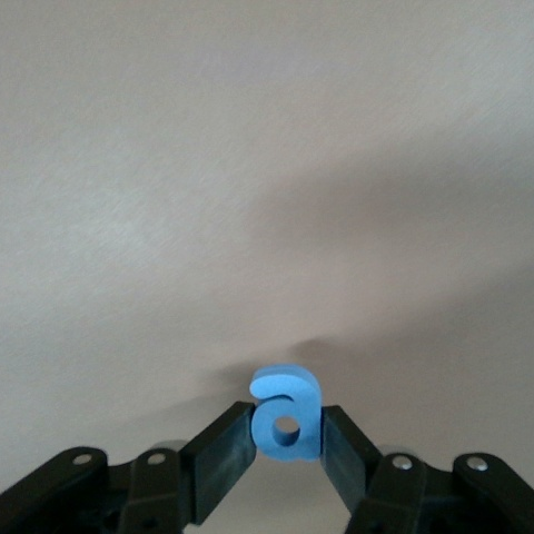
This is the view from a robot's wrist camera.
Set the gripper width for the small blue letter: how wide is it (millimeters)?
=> Approx. 22 mm.
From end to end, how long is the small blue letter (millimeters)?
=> Approx. 33 mm.
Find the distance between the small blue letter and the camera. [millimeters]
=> Approx. 142 mm.
